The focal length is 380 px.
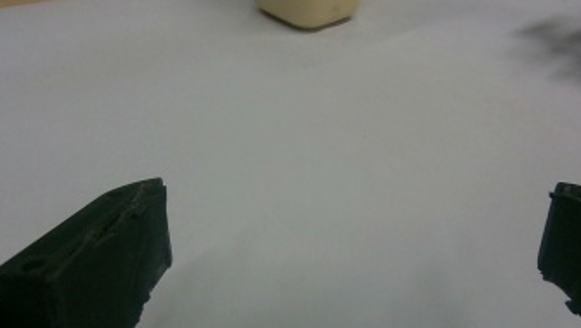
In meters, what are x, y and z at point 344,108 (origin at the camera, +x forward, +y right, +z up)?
(0.255, 0.037, 0.037)

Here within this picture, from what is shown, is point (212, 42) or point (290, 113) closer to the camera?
point (290, 113)

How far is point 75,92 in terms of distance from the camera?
0.840ft

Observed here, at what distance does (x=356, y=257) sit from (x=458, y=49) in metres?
0.26

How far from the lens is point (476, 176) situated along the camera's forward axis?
209mm

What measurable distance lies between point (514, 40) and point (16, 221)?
0.41 meters

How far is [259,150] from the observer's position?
0.720 ft

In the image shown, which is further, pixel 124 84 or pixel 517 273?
pixel 124 84

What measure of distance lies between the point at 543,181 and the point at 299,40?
0.22 metres

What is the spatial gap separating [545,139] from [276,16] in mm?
256

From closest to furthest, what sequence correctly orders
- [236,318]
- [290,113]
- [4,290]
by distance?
1. [4,290]
2. [236,318]
3. [290,113]

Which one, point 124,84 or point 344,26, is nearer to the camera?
point 124,84

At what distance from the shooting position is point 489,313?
0.15 metres

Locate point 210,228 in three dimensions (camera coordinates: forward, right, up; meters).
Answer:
(0.176, -0.037, -0.030)

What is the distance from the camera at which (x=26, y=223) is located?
175mm

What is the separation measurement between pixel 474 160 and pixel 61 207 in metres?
0.22

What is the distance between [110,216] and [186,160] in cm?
14.1

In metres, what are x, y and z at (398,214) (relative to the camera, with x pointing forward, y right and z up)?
(0.186, 0.054, -0.025)

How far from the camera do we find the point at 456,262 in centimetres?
16.5

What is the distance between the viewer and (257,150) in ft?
0.72

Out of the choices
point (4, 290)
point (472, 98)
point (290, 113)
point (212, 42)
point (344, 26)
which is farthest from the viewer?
point (344, 26)

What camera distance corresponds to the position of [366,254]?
0.17 m

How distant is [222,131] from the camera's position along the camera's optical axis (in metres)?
0.23
